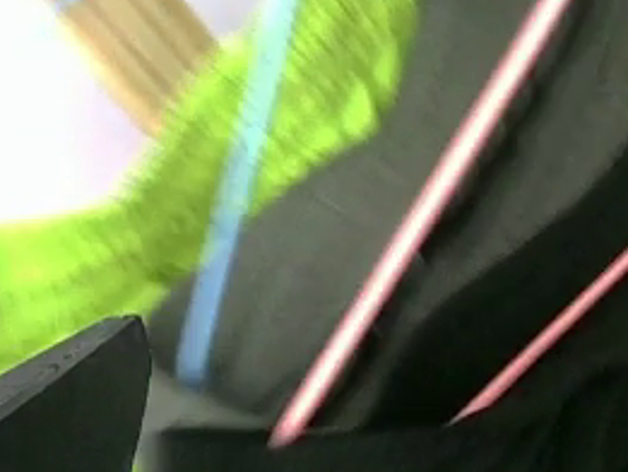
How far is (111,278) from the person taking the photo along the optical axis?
31.4 centimetres

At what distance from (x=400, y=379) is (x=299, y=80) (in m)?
0.12

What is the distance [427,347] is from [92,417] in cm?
17.8

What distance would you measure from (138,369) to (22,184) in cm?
59.2

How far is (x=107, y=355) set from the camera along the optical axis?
12.9cm

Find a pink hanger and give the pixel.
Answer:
[463,131]

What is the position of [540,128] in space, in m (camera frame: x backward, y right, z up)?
(-0.354, 0.086, 0.040)

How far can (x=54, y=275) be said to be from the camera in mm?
305

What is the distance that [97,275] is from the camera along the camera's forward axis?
1.021ft

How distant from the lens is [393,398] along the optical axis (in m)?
0.28

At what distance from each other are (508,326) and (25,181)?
487mm

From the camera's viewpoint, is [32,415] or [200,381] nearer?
[32,415]

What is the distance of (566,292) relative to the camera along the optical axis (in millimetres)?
297

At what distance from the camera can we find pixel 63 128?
0.65 metres

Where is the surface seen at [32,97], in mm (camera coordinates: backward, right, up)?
(-628, -177, 87)

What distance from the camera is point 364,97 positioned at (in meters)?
0.35

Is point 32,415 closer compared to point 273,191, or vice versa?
point 32,415
